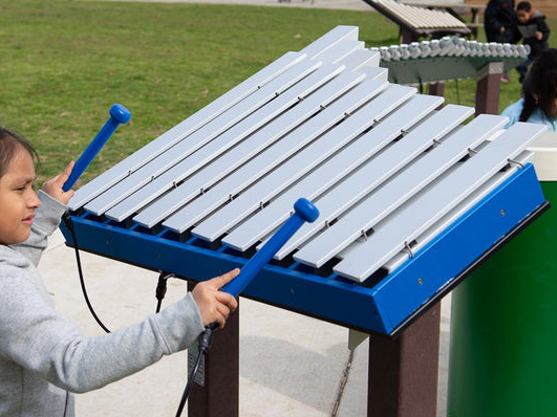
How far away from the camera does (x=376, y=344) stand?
228 cm

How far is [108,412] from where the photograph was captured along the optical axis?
12.1ft

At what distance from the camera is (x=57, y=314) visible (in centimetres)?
185

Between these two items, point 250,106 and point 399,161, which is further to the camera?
point 250,106

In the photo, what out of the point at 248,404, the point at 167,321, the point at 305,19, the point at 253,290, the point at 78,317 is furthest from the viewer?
the point at 305,19

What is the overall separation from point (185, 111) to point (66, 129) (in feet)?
5.54

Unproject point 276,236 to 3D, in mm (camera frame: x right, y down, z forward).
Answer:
(-4, 52, 1767)

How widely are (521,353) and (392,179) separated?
3.32 ft

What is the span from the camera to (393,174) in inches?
88.3

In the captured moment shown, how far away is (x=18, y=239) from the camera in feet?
6.67

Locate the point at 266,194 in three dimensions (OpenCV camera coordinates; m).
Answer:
(-0.03, -0.03, 2.29)

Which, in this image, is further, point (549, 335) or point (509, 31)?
point (509, 31)

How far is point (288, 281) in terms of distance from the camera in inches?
80.9

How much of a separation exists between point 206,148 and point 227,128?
0.40ft

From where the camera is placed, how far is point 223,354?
2.56 metres

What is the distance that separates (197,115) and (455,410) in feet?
4.26

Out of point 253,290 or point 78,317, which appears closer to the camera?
point 253,290

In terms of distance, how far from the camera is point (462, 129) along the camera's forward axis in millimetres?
2326

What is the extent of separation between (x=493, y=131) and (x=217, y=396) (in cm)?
102

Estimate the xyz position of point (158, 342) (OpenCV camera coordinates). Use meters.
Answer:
(-0.22, 0.25, 1.74)

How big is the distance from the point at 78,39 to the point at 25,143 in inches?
640

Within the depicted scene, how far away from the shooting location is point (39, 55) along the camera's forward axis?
1515cm

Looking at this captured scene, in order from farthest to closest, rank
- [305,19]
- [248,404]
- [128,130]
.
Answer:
[305,19] > [128,130] > [248,404]
